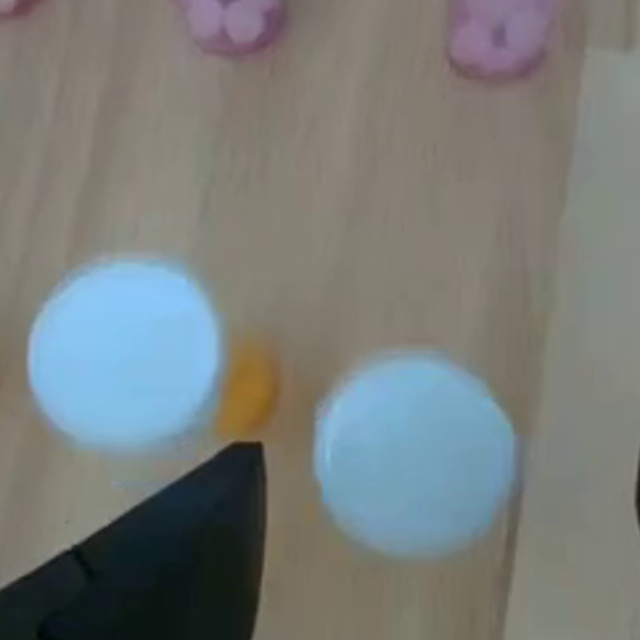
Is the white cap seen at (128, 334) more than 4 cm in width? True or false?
False.
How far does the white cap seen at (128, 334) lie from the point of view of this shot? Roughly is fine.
11 cm.
